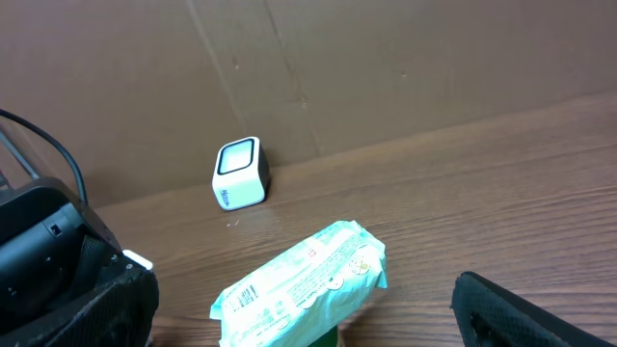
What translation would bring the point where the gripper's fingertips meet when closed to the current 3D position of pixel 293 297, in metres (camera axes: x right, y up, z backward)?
(-0.008, -0.044, -0.103)

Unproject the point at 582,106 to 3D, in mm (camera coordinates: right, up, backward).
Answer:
(429, 102, -479)

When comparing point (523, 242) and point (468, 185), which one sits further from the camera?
point (468, 185)

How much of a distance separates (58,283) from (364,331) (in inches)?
9.15

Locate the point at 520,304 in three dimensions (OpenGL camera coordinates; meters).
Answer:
(0.048, -0.030, -0.070)

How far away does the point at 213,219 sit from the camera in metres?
0.561

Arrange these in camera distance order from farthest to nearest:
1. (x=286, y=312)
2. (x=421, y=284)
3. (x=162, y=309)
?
1. (x=162, y=309)
2. (x=421, y=284)
3. (x=286, y=312)

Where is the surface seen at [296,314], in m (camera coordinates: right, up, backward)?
(-0.006, -0.086, -0.189)

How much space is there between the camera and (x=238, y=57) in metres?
0.587

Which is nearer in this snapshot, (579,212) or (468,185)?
(579,212)

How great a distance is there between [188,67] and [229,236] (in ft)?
1.156

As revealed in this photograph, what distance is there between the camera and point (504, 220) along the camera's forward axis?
332 mm

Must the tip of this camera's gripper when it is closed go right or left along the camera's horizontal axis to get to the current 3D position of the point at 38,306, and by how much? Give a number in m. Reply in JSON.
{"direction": "left", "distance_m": 0.156}

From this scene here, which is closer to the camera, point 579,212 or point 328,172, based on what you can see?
point 579,212

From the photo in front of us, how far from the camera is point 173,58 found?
0.615 metres

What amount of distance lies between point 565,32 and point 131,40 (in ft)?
2.478

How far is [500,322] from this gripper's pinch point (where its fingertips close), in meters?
0.051

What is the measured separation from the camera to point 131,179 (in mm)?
801

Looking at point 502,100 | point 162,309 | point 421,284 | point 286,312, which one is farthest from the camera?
point 502,100

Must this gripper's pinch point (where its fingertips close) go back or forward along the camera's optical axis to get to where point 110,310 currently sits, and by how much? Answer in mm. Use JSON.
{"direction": "back", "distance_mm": 20}

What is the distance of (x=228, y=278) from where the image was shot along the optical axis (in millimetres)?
405

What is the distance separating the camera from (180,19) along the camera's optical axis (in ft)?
1.884

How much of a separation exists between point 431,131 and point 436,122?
18 millimetres

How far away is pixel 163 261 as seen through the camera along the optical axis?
492 millimetres

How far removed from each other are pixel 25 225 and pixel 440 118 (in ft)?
1.896

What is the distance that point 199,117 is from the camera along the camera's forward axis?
66.8cm

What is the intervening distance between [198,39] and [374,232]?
1.569 ft
